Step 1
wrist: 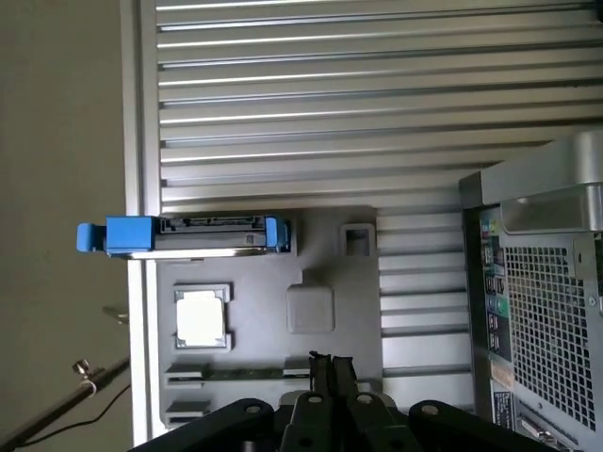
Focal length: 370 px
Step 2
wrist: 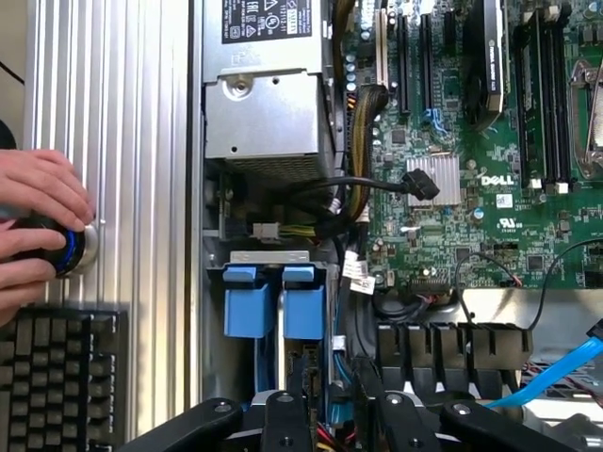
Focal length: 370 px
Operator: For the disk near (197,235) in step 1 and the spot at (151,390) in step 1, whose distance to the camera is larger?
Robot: the spot at (151,390) in step 1
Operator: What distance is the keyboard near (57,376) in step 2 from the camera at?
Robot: 13.6 inches
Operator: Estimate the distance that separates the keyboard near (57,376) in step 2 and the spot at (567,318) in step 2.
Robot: 18.1 inches
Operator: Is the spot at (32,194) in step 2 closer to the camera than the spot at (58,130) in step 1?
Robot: yes
